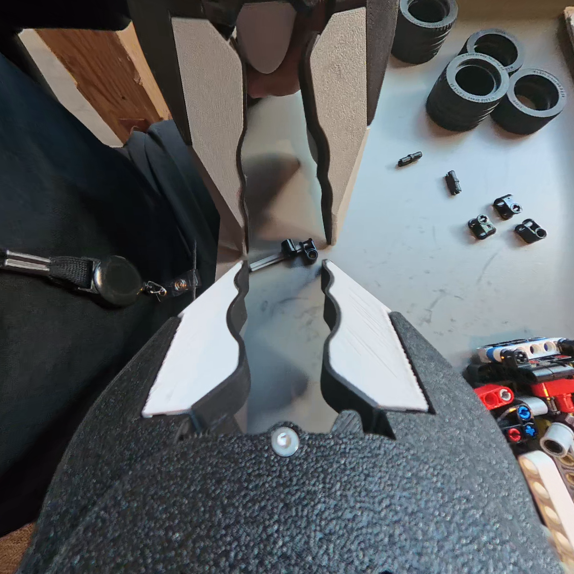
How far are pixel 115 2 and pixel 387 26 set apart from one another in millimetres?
226

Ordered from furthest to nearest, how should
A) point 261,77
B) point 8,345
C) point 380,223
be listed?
1. point 380,223
2. point 261,77
3. point 8,345

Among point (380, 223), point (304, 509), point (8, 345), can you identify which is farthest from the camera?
point (380, 223)

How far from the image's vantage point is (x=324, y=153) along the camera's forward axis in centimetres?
12.0

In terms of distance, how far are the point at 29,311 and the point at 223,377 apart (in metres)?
0.109

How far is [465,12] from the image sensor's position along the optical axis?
0.200 meters

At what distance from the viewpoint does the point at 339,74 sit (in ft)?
0.336

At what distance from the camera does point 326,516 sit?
0.136 ft

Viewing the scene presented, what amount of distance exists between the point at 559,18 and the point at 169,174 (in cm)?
34.3

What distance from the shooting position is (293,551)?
3.8 centimetres

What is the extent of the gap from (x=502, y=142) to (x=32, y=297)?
0.990 ft

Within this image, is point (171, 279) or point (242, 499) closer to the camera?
point (242, 499)

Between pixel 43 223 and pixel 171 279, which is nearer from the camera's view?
pixel 43 223

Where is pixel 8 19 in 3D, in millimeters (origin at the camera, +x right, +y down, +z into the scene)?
(-226, -217, 195)

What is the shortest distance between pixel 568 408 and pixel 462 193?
0.133 metres

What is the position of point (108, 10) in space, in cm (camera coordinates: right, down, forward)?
(-14.2, -22.0, 19.2)

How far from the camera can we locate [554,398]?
0.116m

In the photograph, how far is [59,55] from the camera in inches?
23.18

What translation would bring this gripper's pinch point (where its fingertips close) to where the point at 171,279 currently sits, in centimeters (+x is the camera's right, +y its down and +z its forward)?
(-8.1, 0.8, 1.6)

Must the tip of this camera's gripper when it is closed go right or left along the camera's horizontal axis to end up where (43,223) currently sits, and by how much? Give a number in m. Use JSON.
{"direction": "left", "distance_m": 0.120}

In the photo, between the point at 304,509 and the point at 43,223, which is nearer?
the point at 304,509

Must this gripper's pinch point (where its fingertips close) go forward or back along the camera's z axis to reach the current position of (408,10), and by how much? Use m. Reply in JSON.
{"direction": "forward", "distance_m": 0.027}

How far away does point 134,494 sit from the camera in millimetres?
44

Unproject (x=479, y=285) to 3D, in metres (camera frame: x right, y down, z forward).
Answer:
(0.122, -0.001, 0.153)

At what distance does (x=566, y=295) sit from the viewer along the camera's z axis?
0.496 feet

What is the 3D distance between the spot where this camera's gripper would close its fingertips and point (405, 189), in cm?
9.9

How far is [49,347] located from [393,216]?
0.207 m
